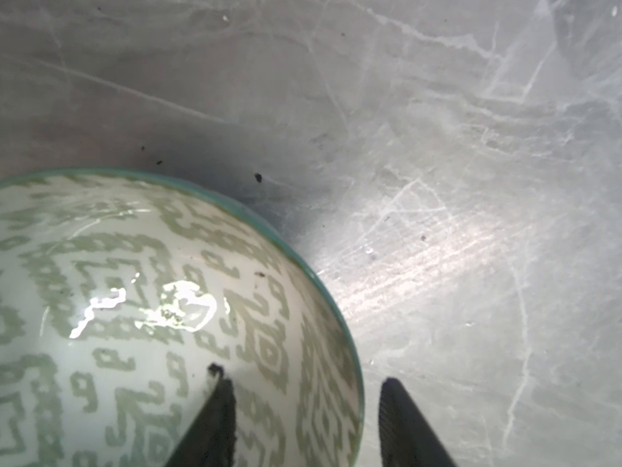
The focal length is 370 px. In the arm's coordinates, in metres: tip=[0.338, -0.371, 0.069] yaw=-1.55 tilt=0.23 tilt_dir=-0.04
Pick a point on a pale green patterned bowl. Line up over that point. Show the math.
Pale green patterned bowl: at (84, 351)
Going straight down, the gripper lands at: (305, 343)
Error right in the picture: about -0.080 m
Error up in the picture: about -0.013 m
Picture right, in the arm's axes = (cos(yaw), sin(yaw)) = (cos(-1.55), sin(-1.55)) = (0.021, -1.000)
Picture up, in the arm's axes = (-sin(yaw), cos(yaw)) = (1.000, 0.021)
Move = error right * picture right + error up * picture up = -0.080 * (0.021, -1.000) + (-0.013) * (1.000, 0.021) = (-0.015, 0.080) m
Target = tip + move = (0.338, -0.371) + (-0.015, 0.080) = (0.323, -0.291) m
Distance to move = sqrt((-0.015)^2 + 0.080^2) = 0.081 m
Lined up before moving (within 0.02 m)? 0.081 >= 0.02, so no
